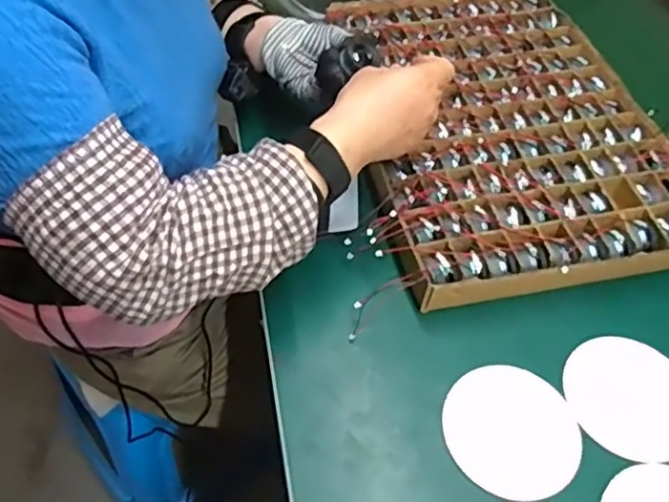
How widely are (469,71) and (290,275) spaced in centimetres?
31.9

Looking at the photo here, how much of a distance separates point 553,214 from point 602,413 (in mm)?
176

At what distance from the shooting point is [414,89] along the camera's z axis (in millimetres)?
491

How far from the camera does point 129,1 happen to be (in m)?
0.470

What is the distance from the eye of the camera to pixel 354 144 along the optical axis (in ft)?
1.595

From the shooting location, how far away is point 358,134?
48.5cm

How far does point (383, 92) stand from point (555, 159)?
8.63 inches

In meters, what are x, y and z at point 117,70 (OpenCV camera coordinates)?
(-0.158, -0.132, 0.443)

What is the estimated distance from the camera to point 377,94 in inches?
19.14

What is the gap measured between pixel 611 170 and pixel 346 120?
0.283 meters

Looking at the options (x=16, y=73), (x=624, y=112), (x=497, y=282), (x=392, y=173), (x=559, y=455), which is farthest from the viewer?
(x=624, y=112)

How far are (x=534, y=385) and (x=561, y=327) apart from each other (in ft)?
0.218

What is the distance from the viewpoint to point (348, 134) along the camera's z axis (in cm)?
48.2

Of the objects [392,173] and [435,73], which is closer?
[435,73]

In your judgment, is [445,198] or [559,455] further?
[445,198]

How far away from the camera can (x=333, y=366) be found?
522 millimetres

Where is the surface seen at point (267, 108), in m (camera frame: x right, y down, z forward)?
(-0.076, -0.162, 0.696)

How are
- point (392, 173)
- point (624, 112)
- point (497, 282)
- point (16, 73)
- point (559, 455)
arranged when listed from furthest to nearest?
point (624, 112)
point (392, 173)
point (497, 282)
point (559, 455)
point (16, 73)

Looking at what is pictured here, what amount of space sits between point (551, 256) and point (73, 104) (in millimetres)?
395

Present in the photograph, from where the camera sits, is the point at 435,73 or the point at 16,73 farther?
the point at 435,73

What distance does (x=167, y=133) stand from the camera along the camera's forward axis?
1.700 feet

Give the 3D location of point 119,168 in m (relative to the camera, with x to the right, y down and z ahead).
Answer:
(-0.139, -0.054, 0.397)

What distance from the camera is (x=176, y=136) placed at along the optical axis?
1.732ft
